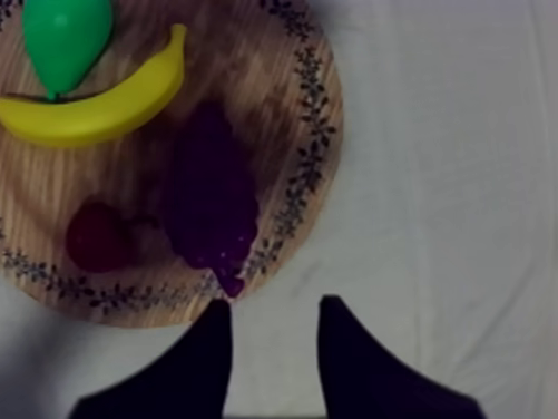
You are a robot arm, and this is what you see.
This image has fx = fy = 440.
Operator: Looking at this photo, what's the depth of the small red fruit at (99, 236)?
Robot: 26.0 centimetres
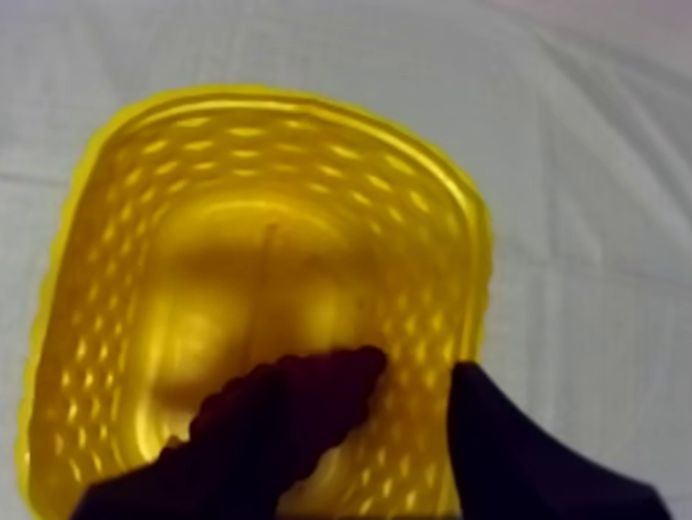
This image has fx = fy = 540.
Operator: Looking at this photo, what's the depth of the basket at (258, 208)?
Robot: 30.7 centimetres
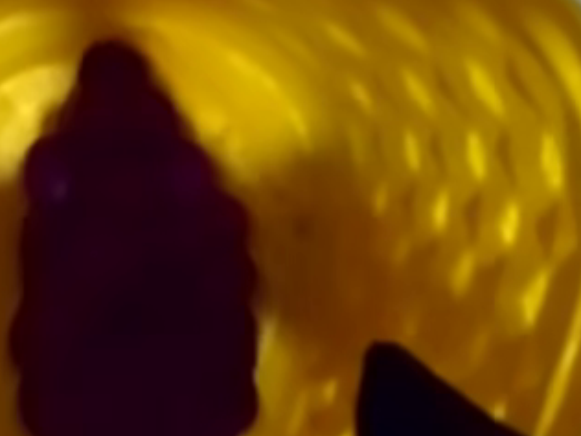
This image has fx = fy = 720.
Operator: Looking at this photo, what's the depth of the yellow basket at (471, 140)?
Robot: 15.9 centimetres
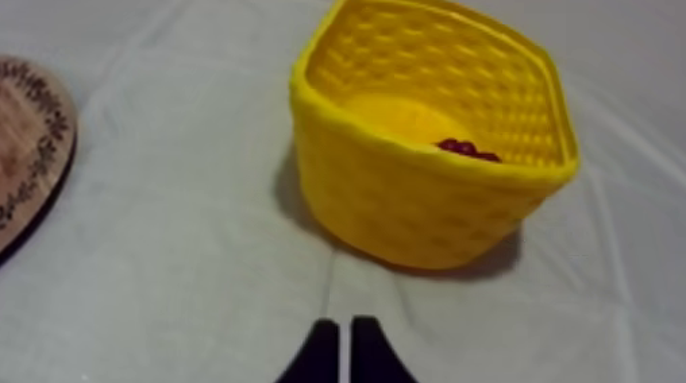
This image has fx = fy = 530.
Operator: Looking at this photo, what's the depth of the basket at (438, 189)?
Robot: 27.3 centimetres
